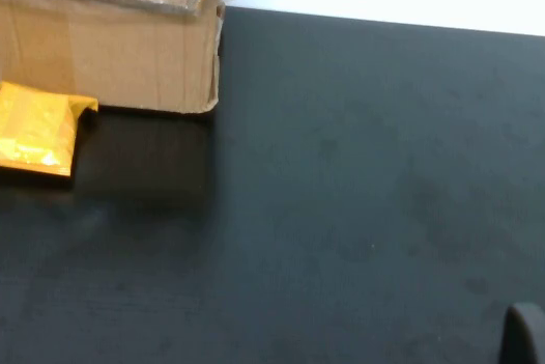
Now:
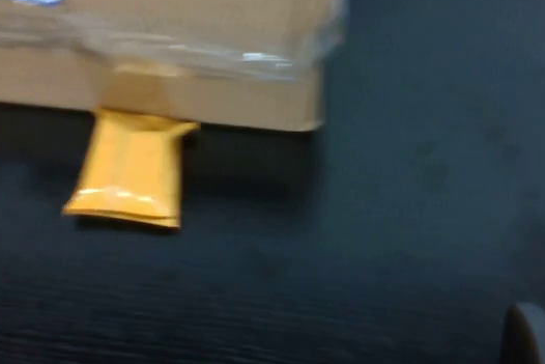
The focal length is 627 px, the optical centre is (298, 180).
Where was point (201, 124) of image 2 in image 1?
[99, 104]
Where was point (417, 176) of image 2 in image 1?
[307, 144]
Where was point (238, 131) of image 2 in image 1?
[136, 110]
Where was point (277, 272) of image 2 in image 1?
[174, 208]
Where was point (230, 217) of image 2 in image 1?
[126, 168]
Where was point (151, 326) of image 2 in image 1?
[37, 248]
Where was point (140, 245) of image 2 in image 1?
[29, 186]
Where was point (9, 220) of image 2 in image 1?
out of view
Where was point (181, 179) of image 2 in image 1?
[77, 141]
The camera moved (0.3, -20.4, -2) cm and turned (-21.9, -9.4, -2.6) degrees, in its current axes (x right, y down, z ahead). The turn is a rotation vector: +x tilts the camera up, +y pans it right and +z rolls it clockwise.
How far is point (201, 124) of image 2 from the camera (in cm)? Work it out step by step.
In image 1: (99, 104)
Lens distortion: small
Without the rotation = (99, 104) rotated by (21.9, 9.4, 2.6) degrees = (200, -164)
Disparity in y = -164 - 124 = -288 px
Pixels from centre = -164 - 180 = -344 px
Depth = (focal length * move down - pixels from centre * move ahead) / disparity = (627 * (-20.4) - (-344) * (-2)) / (-288) = (-12790.8 - 688) / (-288) = -13478.8 / (-288) = 46.8 cm
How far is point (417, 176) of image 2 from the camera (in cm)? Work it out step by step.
In image 1: (307, 144)
Lens distortion: small
Without the rotation = (307, 144) rotated by (21.9, 9.4, 2.6) degrees = (427, -115)
Disparity in y = -115 - 176 = -291 px
Pixels from centre = -115 - 180 = -295 px
Depth = (focal length * move down - pixels from centre * move ahead) / disparity = (627 * (-20.4) - (-295) * (-2)) / (-291) = (-12790.8 - 590) / (-291) = -13380.8 / (-291) = 46.0 cm
